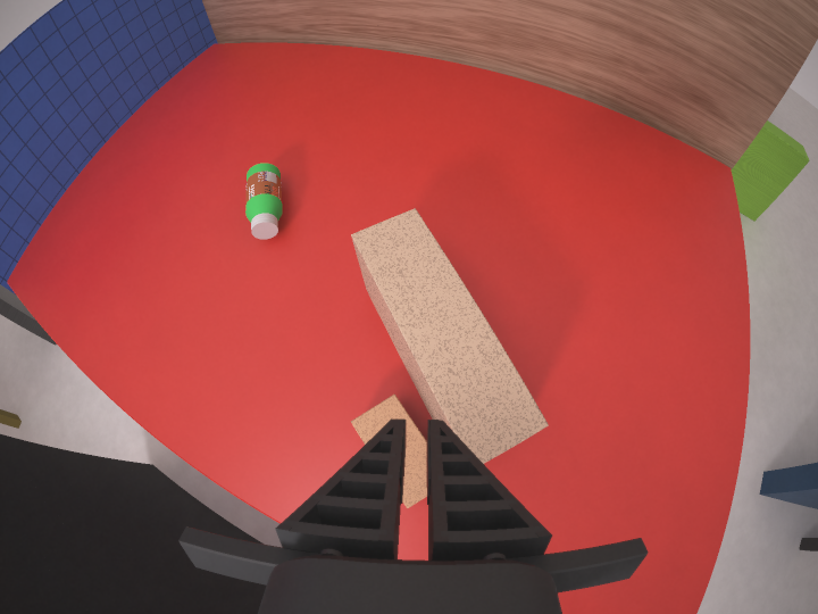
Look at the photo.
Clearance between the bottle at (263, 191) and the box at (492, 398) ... 4.8 inches
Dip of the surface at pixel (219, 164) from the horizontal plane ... 0 degrees
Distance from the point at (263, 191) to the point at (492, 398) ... 12.7 inches
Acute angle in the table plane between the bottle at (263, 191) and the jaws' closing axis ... 74 degrees
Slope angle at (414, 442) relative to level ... 0 degrees
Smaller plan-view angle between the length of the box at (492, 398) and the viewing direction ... 22 degrees
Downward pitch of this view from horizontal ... 65 degrees
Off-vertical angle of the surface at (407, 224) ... 90 degrees
